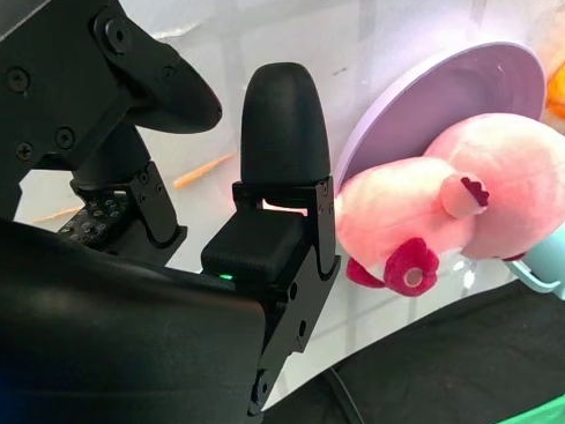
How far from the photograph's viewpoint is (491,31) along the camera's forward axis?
0.332m

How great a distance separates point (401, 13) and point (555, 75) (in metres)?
0.180

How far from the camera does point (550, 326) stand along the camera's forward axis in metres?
0.980

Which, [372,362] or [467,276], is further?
[372,362]

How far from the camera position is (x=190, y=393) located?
0.075 metres

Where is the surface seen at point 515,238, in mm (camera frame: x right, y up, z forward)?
(160, -18, 313)

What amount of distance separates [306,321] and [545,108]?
1.186 ft

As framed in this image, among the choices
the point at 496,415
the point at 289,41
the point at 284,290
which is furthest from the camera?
the point at 496,415

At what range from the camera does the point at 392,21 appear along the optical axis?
0.283 meters

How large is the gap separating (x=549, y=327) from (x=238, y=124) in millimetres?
967

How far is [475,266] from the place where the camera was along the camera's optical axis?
57.9 centimetres

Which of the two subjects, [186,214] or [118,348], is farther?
[186,214]

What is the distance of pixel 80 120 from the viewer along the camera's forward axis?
0.260 feet

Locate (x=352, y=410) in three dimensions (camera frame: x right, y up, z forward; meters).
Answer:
(0.122, -0.343, 0.794)

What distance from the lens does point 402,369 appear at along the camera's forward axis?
2.878 ft

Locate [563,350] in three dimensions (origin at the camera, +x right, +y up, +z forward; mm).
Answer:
(578, -286, 943)

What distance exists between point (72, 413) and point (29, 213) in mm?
219

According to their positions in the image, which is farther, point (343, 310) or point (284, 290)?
point (343, 310)

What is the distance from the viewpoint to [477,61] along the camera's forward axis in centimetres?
32.2

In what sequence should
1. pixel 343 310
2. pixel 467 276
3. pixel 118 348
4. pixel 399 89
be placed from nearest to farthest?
pixel 118 348 < pixel 399 89 < pixel 343 310 < pixel 467 276

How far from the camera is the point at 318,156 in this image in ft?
0.447

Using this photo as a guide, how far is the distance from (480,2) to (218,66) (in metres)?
0.193

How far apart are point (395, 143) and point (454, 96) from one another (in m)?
0.057
